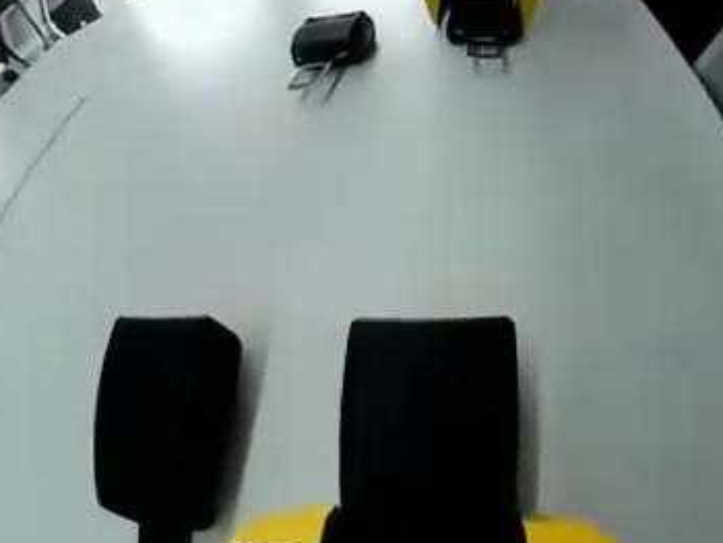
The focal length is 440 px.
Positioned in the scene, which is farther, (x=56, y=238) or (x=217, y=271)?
(x=56, y=238)

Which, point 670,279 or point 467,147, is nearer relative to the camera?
point 670,279

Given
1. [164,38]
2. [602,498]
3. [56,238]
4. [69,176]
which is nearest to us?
[602,498]

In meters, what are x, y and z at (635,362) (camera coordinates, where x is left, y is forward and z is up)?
(-0.098, 0.132, -0.032)

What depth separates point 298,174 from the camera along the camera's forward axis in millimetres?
219

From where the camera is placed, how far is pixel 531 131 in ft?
0.671

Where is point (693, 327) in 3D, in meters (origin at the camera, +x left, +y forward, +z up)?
(-0.127, 0.133, -0.020)

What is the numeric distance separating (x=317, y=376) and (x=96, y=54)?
60.5 centimetres

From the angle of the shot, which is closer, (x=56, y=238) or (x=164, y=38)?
(x=56, y=238)

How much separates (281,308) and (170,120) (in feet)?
0.664

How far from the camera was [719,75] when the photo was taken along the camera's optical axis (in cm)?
19.9

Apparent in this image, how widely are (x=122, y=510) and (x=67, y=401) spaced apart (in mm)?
87

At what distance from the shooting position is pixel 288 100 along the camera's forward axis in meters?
0.263

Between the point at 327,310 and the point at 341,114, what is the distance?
12.6cm

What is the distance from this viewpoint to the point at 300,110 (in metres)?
0.253

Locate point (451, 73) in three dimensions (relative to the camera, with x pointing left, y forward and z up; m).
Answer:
(-0.052, 0.245, 0.122)

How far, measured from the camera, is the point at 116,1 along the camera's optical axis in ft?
8.266

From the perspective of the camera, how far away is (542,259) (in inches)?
6.44

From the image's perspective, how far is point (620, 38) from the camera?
9.71 inches

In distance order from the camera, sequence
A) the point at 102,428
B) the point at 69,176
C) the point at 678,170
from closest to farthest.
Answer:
the point at 102,428, the point at 678,170, the point at 69,176

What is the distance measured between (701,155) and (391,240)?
174mm

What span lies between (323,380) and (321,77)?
202 mm

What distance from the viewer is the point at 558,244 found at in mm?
165
